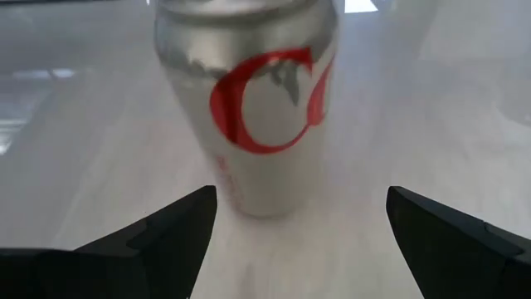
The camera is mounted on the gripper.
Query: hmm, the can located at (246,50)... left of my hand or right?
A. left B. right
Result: A.
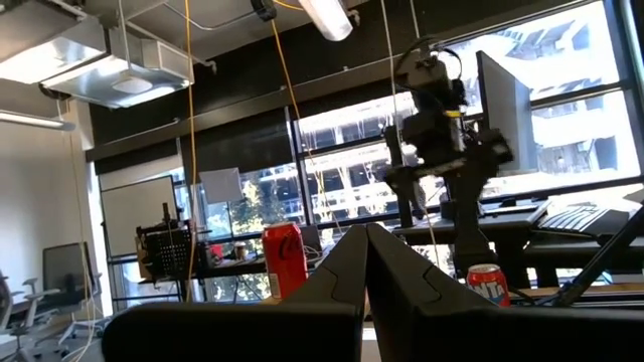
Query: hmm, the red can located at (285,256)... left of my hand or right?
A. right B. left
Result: B.
